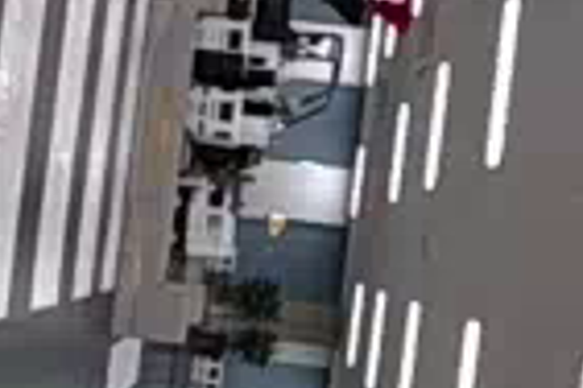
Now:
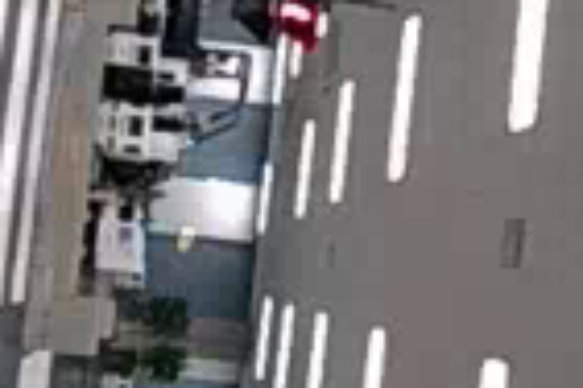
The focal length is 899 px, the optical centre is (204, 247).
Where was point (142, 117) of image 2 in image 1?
[232, 102]
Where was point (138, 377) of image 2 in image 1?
[228, 361]
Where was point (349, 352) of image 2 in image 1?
[443, 344]
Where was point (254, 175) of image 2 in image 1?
[347, 158]
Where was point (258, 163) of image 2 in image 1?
[351, 146]
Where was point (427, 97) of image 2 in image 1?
[528, 81]
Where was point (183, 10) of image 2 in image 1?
out of view
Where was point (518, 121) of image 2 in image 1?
out of view
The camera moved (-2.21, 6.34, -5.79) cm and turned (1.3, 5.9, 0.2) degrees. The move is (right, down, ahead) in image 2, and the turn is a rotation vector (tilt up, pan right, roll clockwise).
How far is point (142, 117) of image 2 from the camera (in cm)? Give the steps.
In image 1: (232, 102)
Lens distortion: small
Without the rotation = (232, 102) rotated by (-1.3, -5.9, -0.2) degrees = (139, 123)
Parallax in y = 123 − 117 = 6 px, too small to triangulate
Estimated depth ≈ 1001.3 cm
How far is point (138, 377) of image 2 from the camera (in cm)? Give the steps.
In image 1: (228, 361)
Lens distortion: small
Without the rotation = (228, 361) rotated by (-1.3, -5.9, -0.2) degrees = (136, 382)
Parallax in y = 382 − 377 = 5 px, too small to triangulate
Estimated depth ≈ 1330.4 cm
